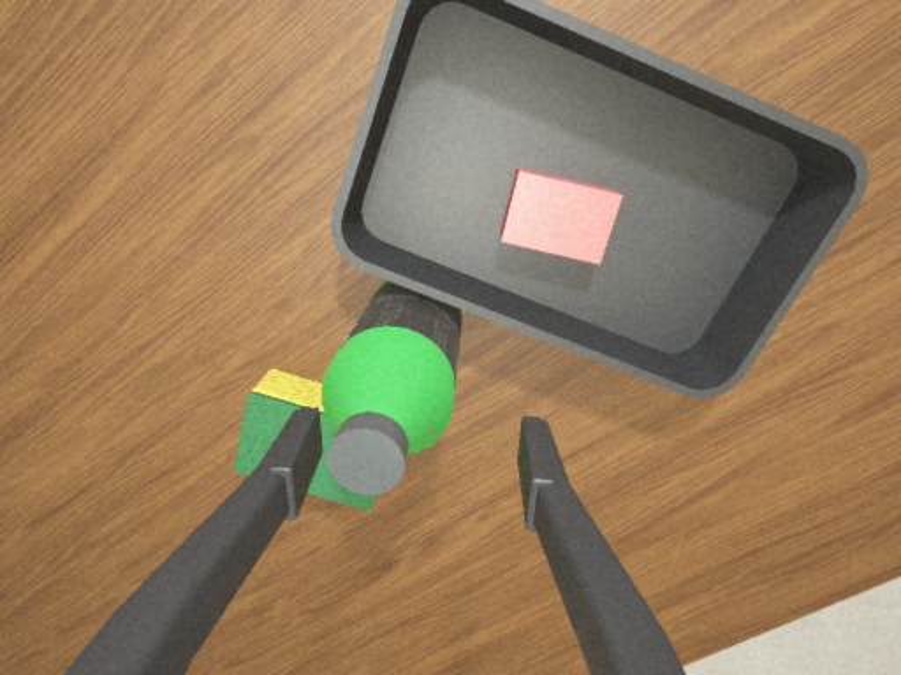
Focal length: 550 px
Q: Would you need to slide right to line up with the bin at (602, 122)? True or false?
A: True.
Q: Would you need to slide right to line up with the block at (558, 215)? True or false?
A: True.
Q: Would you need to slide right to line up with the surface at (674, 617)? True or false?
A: True.
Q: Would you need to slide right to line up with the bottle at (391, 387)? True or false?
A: False.
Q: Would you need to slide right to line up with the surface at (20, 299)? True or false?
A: False.
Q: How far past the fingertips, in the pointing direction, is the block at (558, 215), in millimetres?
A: Roughly 169 mm.
